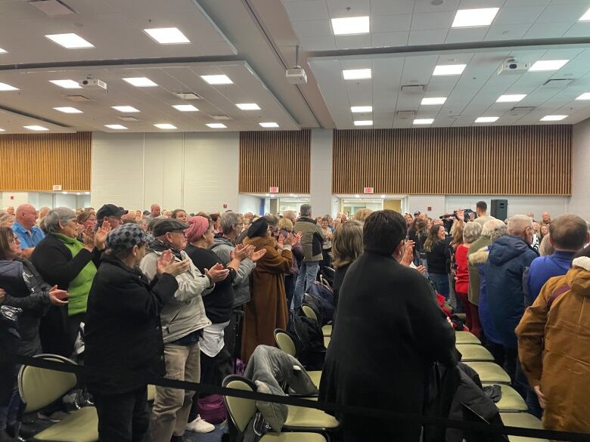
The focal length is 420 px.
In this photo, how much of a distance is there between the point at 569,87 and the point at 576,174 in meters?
5.30

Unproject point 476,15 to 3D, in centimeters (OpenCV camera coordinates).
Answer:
(273, -310, 636)

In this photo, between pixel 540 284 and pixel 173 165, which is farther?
pixel 173 165

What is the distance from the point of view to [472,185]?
1466cm

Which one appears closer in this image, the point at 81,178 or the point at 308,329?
the point at 308,329

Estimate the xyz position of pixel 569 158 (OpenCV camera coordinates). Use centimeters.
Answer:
(910, -208, 1401)

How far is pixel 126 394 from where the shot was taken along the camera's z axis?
2.26 metres

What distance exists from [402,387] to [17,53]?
9.78m

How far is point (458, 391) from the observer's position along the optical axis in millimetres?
2029

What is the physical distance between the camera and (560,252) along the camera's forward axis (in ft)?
8.41

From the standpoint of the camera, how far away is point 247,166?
16062mm

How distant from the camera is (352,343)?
1.81m

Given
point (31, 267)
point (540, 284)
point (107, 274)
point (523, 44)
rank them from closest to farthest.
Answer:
point (107, 274), point (540, 284), point (31, 267), point (523, 44)

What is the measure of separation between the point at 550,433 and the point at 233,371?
9.28 ft

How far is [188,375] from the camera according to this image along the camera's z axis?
298 cm

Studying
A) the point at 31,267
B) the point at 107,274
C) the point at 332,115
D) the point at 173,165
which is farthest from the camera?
the point at 173,165

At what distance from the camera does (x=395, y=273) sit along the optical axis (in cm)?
175

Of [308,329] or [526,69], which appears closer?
[308,329]

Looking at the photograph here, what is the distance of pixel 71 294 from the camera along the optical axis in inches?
139

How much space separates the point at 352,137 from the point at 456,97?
5.35m

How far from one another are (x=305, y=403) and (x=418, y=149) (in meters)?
14.4

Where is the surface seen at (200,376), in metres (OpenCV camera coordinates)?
(-0.74, 1.22, 3.31)

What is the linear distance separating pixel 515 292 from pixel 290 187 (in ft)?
42.0
